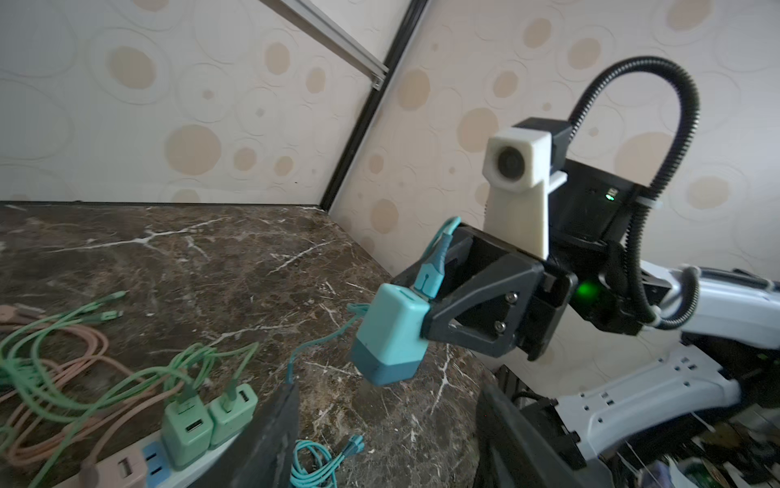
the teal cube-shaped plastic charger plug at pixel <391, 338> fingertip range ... 1.8 in.
